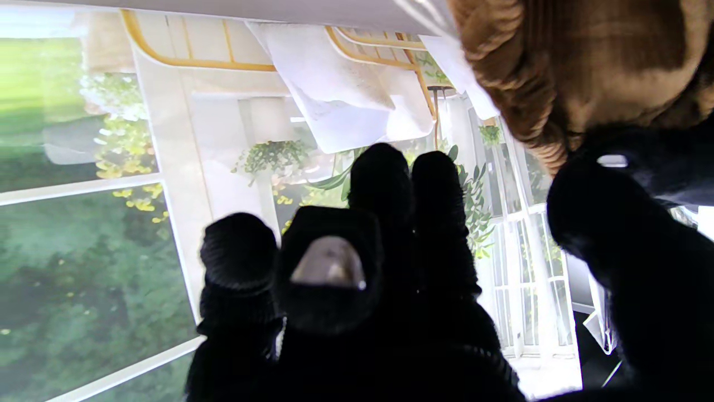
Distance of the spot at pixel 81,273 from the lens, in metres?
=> Roughly 0.328 m.
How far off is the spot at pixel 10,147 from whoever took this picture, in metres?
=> Depth: 0.308 m.
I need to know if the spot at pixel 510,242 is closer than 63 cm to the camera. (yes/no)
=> no
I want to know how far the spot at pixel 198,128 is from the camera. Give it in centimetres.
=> 40.3 cm from the camera.
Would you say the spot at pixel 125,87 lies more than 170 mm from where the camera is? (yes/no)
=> yes
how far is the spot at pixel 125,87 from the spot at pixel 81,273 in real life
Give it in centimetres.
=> Roughly 22.0 cm in a straight line.
